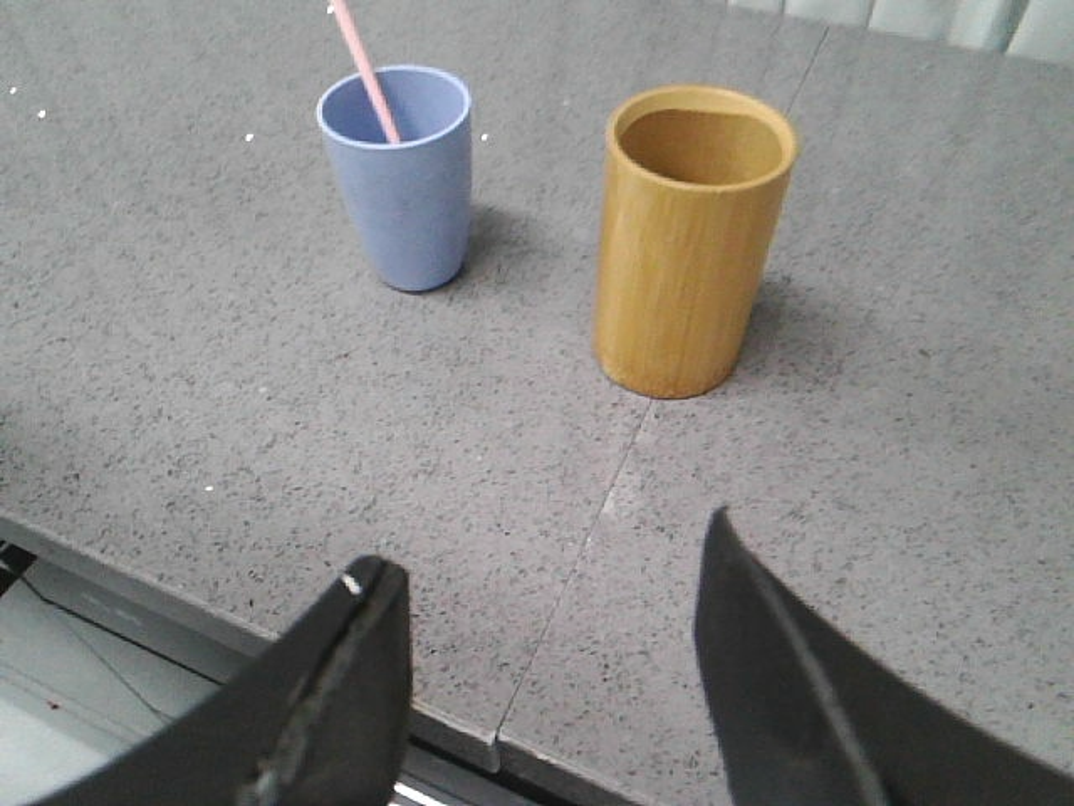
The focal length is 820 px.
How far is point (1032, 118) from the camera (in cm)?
60.3
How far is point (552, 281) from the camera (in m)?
0.49
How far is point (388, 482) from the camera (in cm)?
39.9
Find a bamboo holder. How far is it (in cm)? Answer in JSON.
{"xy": [698, 155], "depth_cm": 40.0}
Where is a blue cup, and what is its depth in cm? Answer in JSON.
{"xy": [405, 192], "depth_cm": 42.1}
